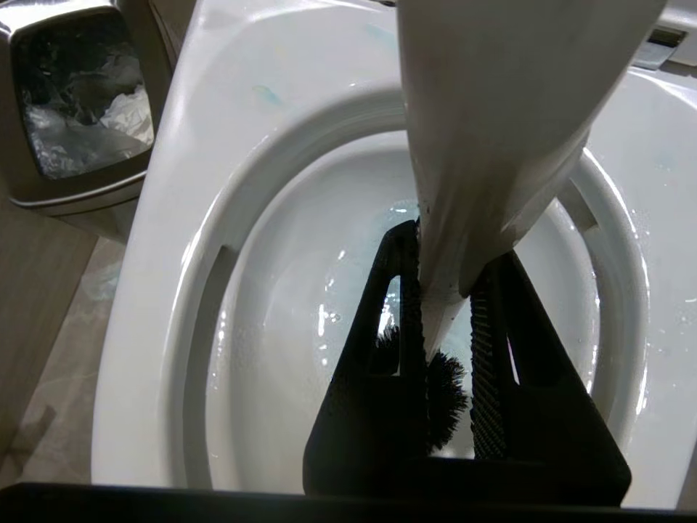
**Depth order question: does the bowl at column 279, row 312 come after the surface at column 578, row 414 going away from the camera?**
Yep

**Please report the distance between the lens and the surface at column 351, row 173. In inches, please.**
15.2 in

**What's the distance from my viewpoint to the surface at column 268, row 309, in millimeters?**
399 mm

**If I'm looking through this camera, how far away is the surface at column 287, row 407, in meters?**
0.398 m

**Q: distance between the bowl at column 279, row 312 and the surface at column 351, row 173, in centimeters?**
13.1 cm

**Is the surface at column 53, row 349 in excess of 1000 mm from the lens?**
Nope

